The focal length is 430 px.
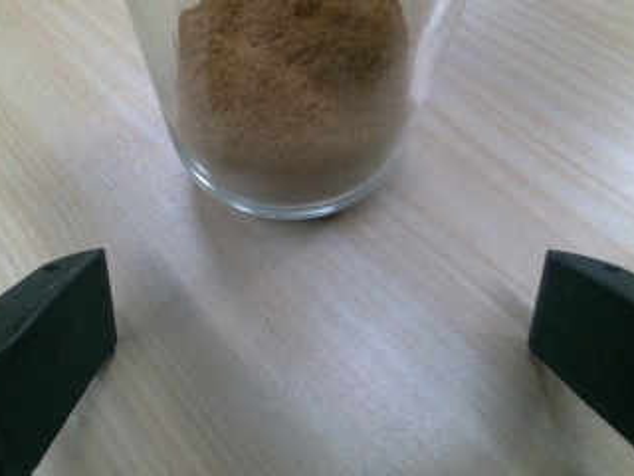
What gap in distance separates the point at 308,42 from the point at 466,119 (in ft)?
0.33

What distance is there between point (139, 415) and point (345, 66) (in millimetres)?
101

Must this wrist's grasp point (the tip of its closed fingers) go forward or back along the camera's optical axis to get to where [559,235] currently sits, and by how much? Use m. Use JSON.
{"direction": "forward", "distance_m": 0.033}

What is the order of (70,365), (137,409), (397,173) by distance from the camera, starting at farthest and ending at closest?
1. (397,173)
2. (137,409)
3. (70,365)

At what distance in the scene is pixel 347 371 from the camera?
12.1 centimetres

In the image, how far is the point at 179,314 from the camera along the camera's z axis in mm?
125

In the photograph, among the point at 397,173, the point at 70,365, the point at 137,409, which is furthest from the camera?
the point at 397,173

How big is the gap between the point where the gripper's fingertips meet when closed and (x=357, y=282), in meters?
0.03

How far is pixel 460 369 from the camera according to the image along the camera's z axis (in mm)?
123

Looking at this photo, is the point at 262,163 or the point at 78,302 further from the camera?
the point at 262,163

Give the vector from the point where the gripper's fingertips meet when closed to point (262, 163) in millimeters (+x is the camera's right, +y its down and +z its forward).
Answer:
(-14, -26, 2)

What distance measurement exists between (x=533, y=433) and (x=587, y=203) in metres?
0.08

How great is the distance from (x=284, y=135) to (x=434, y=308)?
6.8 cm

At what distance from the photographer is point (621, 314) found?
0.07 m

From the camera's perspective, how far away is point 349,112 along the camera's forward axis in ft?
0.34

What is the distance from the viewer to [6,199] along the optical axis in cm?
13.9

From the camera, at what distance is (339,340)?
12.5 cm

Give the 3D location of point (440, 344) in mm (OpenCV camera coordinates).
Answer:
(35, 30, 126)

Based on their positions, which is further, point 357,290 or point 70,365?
point 357,290

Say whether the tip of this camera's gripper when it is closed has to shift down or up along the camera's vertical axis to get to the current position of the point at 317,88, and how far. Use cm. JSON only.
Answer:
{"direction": "up", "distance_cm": 4.0}

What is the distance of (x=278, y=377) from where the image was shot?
11.9 cm

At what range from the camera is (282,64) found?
0.293ft

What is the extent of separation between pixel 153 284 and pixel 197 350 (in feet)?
0.08

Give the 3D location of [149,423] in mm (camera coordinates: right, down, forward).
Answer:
(-44, 49, 111)

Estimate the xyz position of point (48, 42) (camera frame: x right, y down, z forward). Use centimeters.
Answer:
(-11.6, -8.4, 17.6)

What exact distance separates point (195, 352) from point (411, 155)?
0.326 feet

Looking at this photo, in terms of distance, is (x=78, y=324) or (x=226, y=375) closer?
(x=78, y=324)
